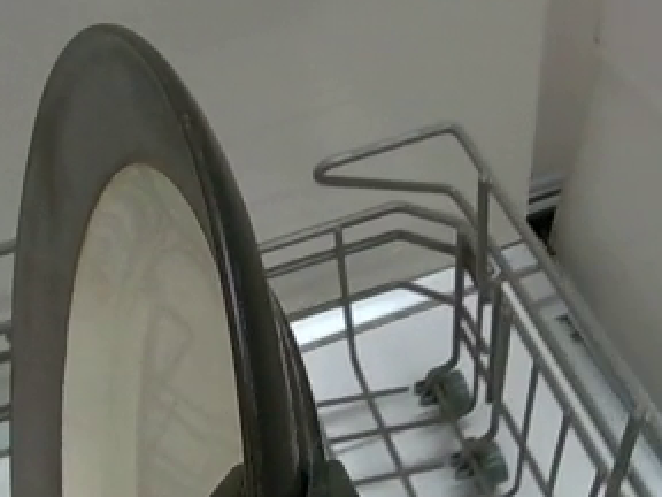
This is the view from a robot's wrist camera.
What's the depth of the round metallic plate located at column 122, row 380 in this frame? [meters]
Around 0.234 meters.

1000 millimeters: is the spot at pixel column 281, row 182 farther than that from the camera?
no

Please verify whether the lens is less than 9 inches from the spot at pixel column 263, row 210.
no

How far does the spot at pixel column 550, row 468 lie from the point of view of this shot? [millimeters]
Maybe 508 millimeters.

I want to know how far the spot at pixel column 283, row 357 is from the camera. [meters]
Somewhere near 0.128 meters.

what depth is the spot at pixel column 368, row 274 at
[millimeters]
Maybe 619 millimeters.

